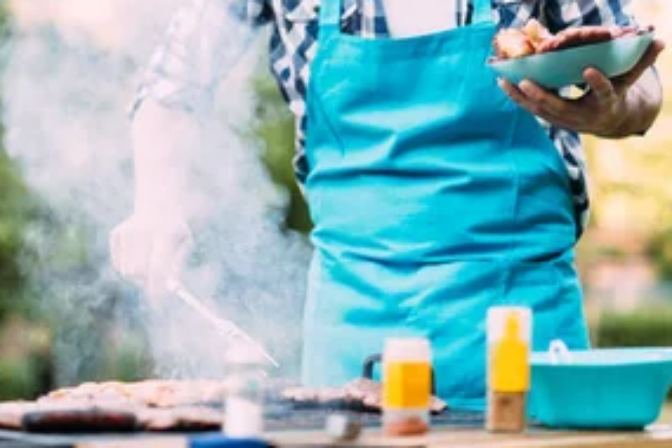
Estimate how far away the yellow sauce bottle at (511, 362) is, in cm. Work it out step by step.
Opposite edges: (510, 307), (507, 432)
True size ≈ 16.4 cm
Size in the image = √((510 − 507)² + (432 − 307)²) = 125 px
Focal length ≈ 1610 px
Distance = focal length × true size ÷ size in the image = 1610 × 16.4 ÷ 125 = 211.2 cm
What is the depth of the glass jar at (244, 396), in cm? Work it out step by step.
Opposite edges: (247, 344), (243, 436)
True size ≈ 11.1 cm
Size in the image = √((247 − 243)² + (436 − 344)²) = 92 px
Distance = focal length × true size ÷ size in the image = 1610 × 11.1 ÷ 92 = 194.2 cm
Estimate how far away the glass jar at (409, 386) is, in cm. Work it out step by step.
Opposite edges: (406, 336), (406, 435)
True size ≈ 12.4 cm
Size in the image = 435 − 336 = 99 px
Distance = focal length × true size ÷ size in the image = 1610 × 12.4 ÷ 99 = 201.7 cm
